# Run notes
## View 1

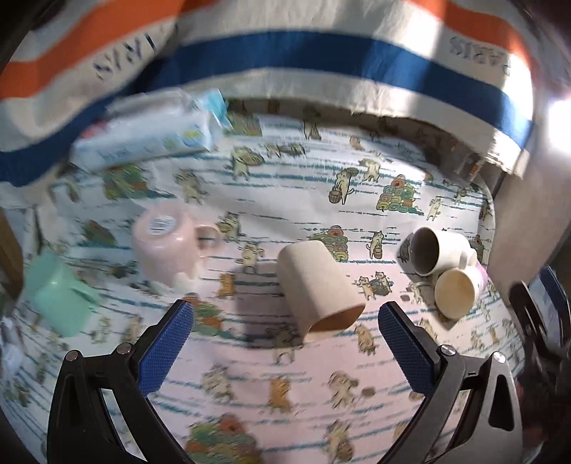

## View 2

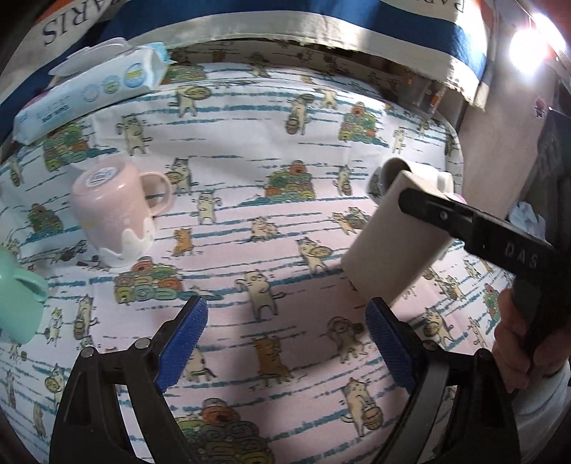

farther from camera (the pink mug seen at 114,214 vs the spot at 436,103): the spot at 436,103
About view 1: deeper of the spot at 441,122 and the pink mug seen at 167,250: the spot at 441,122
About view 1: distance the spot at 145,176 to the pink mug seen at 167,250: 0.108 metres
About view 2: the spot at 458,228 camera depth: 0.095 metres
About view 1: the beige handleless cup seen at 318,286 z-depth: 0.214 metres
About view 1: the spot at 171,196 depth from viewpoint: 0.256 metres
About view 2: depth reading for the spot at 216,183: 0.265 metres
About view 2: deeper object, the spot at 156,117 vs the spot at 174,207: the spot at 174,207
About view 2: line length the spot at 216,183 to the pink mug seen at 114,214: 0.139 metres
